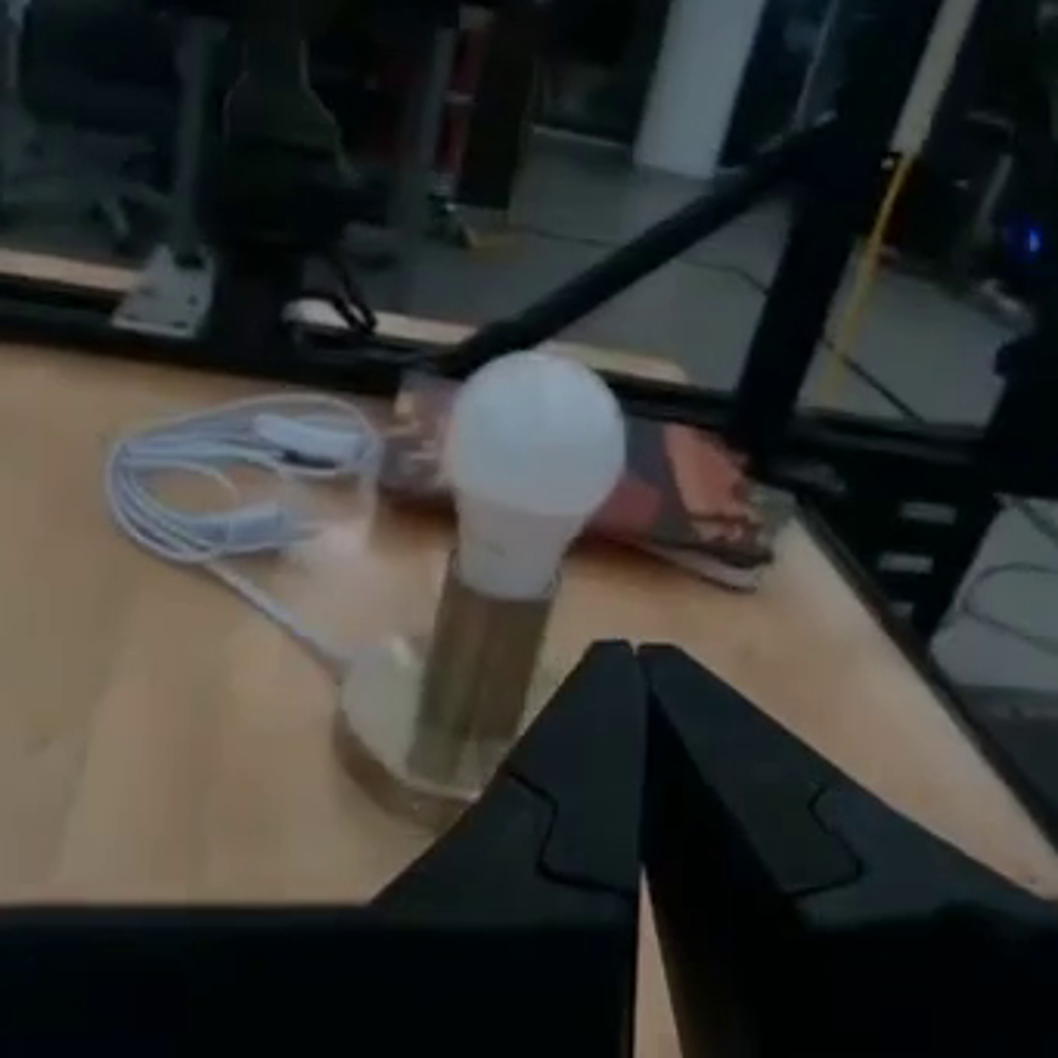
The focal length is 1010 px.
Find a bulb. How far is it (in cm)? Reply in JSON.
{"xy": [538, 417], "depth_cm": 31.6}
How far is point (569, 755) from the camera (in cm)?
7.6
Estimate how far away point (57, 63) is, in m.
2.964
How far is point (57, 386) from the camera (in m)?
0.570
